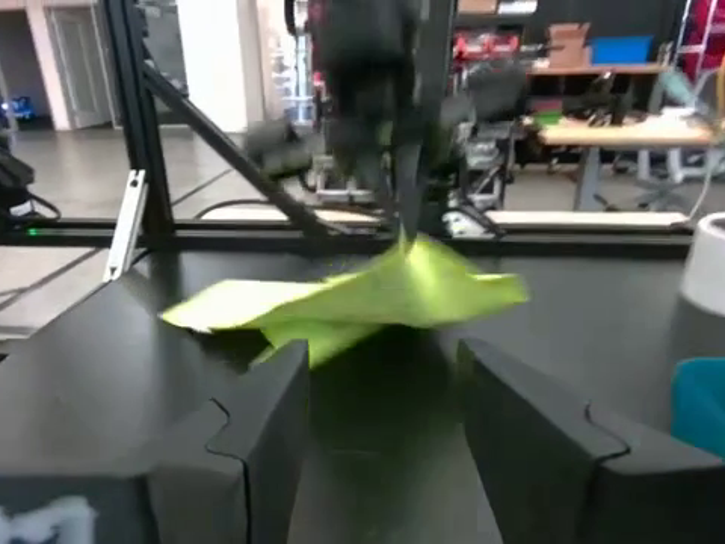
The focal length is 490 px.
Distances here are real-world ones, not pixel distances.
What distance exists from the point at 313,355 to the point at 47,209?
560mm

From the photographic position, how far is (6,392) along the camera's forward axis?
0.350m

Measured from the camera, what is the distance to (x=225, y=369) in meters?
0.383

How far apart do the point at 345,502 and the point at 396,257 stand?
5.72 inches

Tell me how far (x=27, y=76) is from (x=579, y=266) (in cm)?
578.8

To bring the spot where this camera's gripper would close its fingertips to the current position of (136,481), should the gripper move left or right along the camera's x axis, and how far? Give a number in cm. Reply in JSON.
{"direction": "left", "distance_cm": 2.0}

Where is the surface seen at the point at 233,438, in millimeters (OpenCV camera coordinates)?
(-16, 21, 61)

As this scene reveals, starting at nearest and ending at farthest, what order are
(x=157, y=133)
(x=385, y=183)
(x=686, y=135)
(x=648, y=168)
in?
(x=385, y=183), (x=157, y=133), (x=686, y=135), (x=648, y=168)

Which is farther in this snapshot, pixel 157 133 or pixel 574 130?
pixel 574 130

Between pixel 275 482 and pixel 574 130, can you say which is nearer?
pixel 275 482

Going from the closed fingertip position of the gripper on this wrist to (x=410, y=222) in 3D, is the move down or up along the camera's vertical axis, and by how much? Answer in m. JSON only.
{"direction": "up", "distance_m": 0.049}

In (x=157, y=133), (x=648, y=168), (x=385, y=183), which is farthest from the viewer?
(x=648, y=168)

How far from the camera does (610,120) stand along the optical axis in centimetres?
209.6

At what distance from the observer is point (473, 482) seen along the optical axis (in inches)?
11.18

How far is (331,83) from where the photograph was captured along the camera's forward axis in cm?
29.7

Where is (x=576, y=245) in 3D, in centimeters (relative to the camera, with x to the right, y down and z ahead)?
(25.5, -3.2, 60.1)

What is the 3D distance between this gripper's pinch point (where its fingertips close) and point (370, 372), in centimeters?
27.8

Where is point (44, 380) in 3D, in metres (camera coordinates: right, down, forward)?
(-0.248, 0.084, 0.365)

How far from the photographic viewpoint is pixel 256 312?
0.460m

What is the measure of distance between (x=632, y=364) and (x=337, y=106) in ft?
0.978

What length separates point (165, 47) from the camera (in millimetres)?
4629

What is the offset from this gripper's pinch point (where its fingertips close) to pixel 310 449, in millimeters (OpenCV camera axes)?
(-37, 93, 196)

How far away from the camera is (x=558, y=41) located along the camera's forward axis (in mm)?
3622

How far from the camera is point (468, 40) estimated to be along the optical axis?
2.057 m

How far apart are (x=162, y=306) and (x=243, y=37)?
4.778 metres

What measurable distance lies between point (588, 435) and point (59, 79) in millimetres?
5907

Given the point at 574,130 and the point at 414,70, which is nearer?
the point at 414,70
